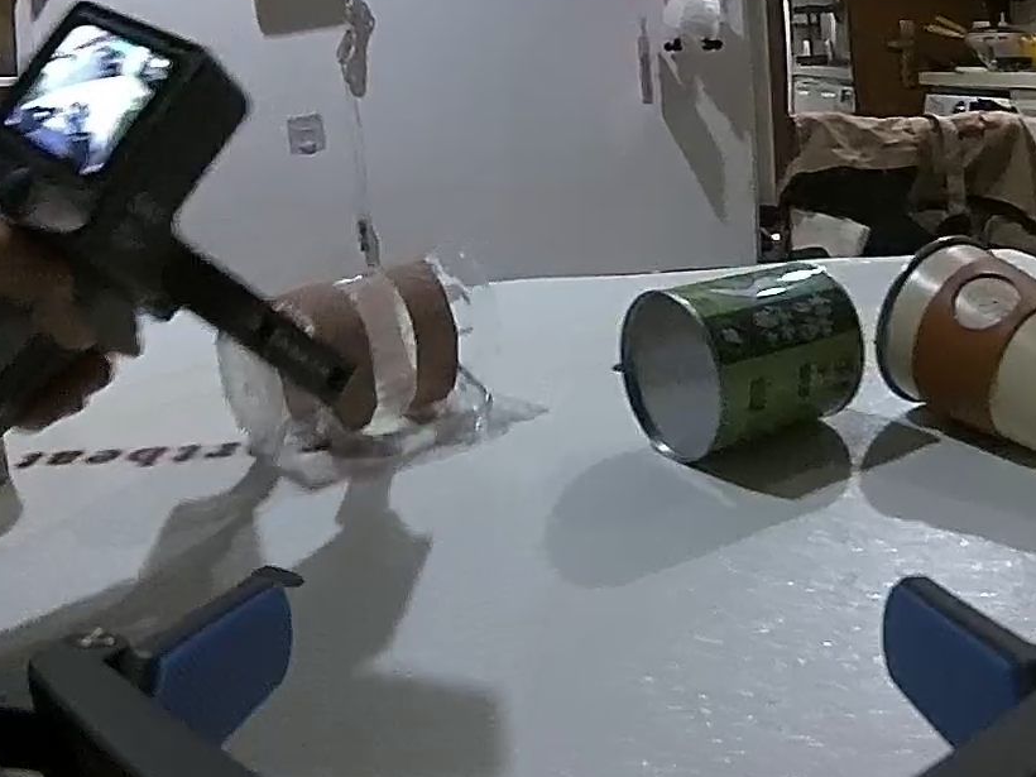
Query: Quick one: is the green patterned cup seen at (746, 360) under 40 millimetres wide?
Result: no
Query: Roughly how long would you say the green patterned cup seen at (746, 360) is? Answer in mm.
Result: 107 millimetres
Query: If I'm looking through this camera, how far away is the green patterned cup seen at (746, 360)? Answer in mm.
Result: 364 millimetres
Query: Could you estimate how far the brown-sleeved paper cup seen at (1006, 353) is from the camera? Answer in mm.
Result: 349 millimetres
